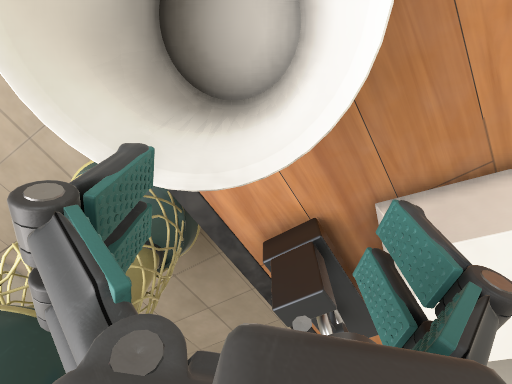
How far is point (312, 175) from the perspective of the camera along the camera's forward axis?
1.284ft

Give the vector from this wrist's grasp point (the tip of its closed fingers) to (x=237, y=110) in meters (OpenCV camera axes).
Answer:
(-0.024, -0.100, 0.151)

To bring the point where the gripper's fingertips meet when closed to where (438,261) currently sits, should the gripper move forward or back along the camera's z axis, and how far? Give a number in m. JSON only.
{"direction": "back", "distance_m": 0.041}

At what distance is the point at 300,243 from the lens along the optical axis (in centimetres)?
39.4

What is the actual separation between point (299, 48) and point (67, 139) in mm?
239

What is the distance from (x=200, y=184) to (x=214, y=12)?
237 millimetres

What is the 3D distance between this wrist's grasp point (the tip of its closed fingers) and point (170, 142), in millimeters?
94

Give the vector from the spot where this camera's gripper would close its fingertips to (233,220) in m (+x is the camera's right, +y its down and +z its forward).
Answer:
(-0.041, 0.033, 0.298)

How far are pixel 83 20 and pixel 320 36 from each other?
6.28 inches

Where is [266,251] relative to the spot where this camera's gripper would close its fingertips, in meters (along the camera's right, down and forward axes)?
(0.012, 0.081, 0.289)

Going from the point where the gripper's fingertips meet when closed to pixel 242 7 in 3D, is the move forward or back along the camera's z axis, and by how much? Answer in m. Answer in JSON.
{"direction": "forward", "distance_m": 0.156}

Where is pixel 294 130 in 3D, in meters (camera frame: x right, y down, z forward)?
(0.023, -0.036, 0.157)

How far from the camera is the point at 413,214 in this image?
0.12 m

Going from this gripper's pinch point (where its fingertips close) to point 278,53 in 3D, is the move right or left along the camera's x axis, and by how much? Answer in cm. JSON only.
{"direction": "right", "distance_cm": 2.1}

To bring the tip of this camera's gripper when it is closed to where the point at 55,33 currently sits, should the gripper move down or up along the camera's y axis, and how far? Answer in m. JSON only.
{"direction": "up", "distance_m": 0.103}

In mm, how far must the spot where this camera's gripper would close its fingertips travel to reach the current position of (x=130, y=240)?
62

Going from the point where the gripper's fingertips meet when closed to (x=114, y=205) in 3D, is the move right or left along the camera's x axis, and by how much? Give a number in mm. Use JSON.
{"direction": "left", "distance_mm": 54}

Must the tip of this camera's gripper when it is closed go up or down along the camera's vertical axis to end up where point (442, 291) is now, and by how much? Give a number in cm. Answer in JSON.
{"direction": "down", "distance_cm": 2.2}

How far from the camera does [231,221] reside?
435 millimetres

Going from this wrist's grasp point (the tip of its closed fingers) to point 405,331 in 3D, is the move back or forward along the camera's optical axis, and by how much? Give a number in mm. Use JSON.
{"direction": "back", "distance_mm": 31}
